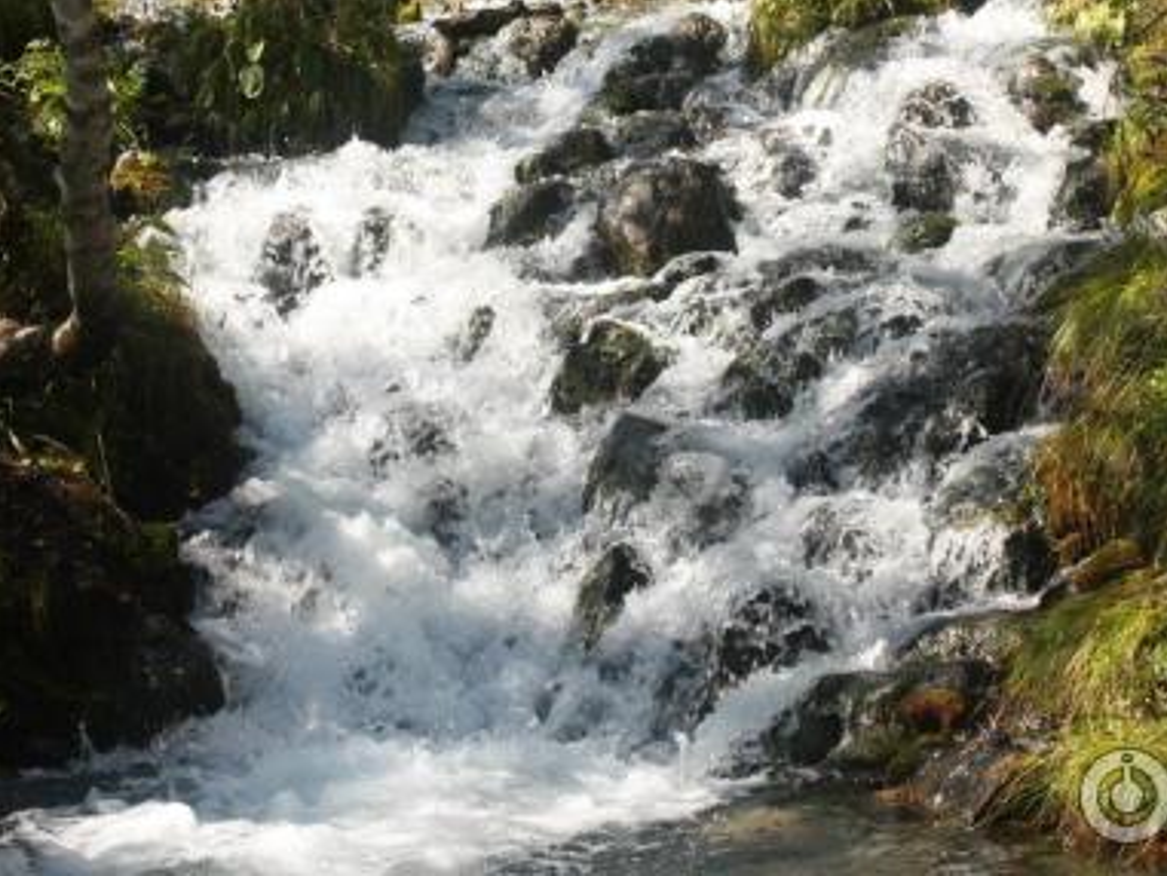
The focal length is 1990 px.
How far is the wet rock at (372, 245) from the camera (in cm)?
1153.1
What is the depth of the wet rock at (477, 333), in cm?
1047.7
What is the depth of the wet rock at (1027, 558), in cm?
768.4
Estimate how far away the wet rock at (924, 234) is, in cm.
1039.1
